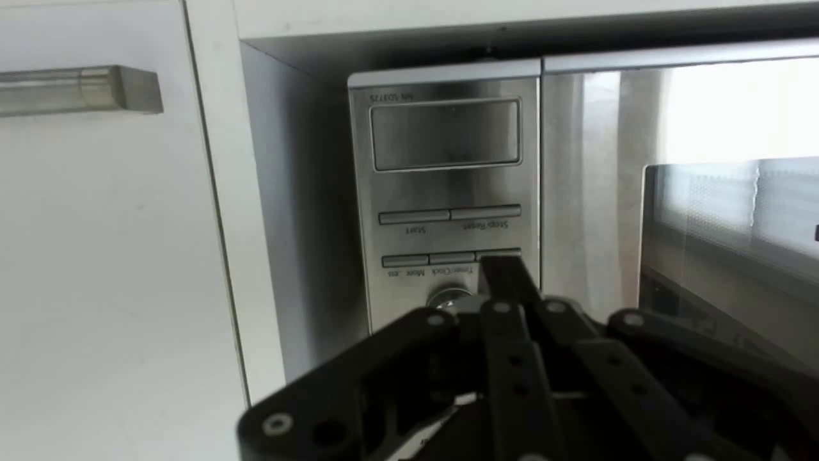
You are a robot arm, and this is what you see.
Should a rope on the cabinet handle be pulled rightwards to centre it in the frame?
=> yes
If the cabinet handle is pushed straight away from the Start button located at x=414, y=218, which way does the cabinet handle slide in the image, left or right?
=> left
Using the usual image convention with the origin at the top-left corner, which has a smaller row index: the Start button located at x=414, y=218 or the cabinet handle?
=> the cabinet handle
